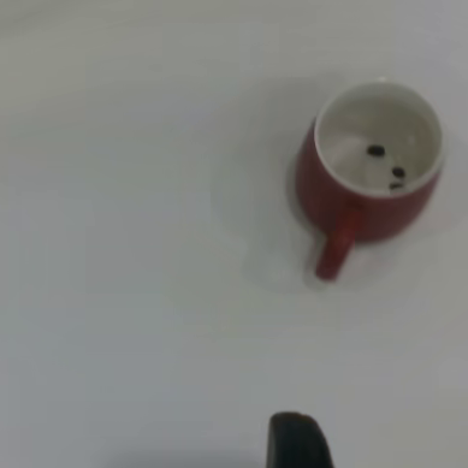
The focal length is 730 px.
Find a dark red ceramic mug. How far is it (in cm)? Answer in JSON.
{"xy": [369, 167], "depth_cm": 53.0}
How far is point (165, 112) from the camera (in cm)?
56.8
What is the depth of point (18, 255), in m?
0.549
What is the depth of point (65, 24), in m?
0.597
